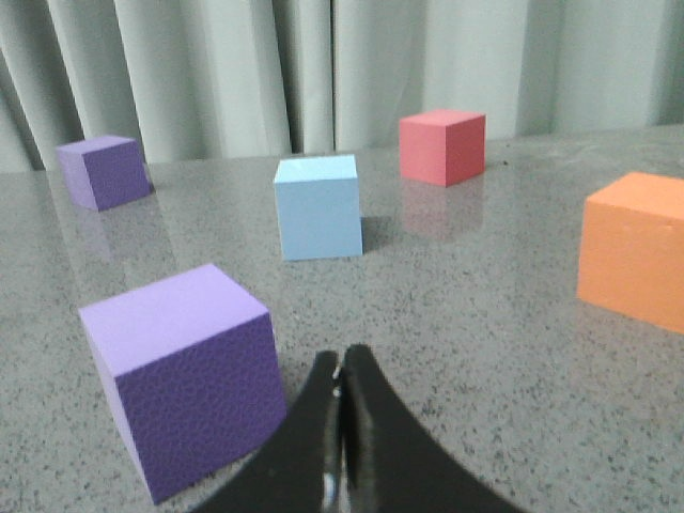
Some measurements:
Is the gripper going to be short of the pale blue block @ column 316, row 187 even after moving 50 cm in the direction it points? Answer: No
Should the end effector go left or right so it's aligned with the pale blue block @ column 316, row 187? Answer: left
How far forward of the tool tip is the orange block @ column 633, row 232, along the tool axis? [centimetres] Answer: 16.0
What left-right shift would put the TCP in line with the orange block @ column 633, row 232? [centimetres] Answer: right 14.7
